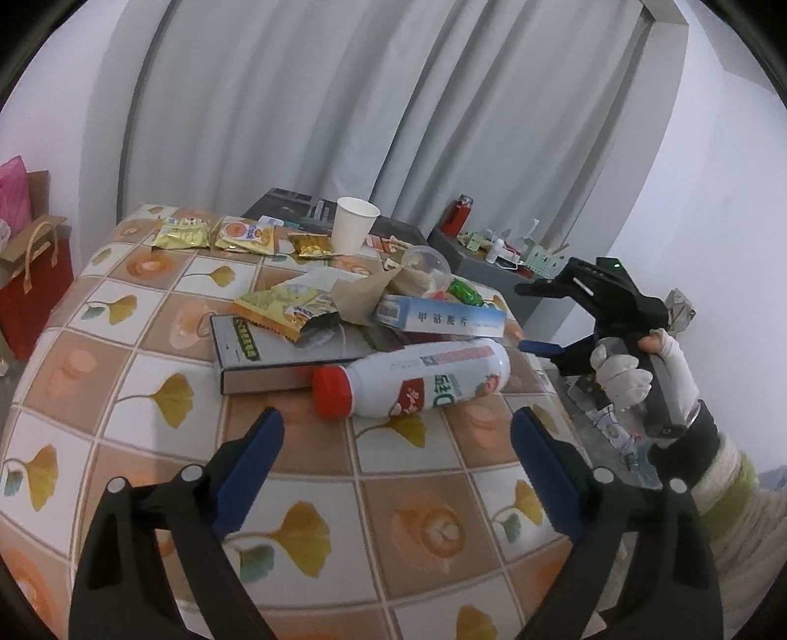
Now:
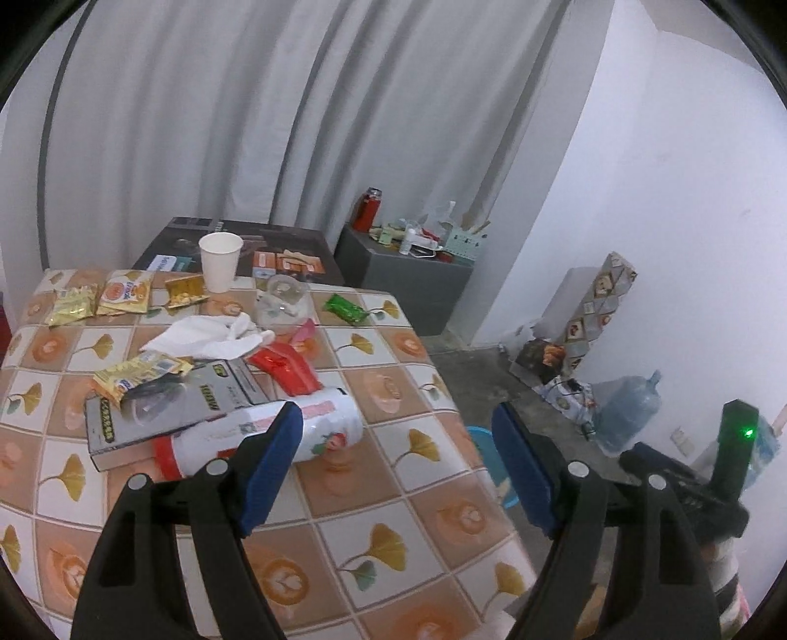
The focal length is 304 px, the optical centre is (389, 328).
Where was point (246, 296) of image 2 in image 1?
[371, 263]
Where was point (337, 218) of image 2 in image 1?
[428, 220]
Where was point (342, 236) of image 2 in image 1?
[430, 237]
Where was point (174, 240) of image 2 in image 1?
[278, 207]
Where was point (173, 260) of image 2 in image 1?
[281, 222]
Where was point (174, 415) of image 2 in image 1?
[333, 346]
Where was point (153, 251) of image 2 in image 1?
[257, 212]
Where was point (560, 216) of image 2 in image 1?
[632, 248]
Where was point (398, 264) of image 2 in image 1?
[484, 271]
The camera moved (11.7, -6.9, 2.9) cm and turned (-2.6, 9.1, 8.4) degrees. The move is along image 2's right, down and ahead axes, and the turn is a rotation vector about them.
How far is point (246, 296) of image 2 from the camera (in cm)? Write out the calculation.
Same point in image 1: (371, 263)
Lens distortion: too large to triangulate
Estimated depth ≈ 47.9 cm
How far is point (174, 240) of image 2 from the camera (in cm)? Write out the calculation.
Same point in image 1: (278, 207)
Lens distortion: too large to triangulate
Estimated depth ≈ 65.4 cm
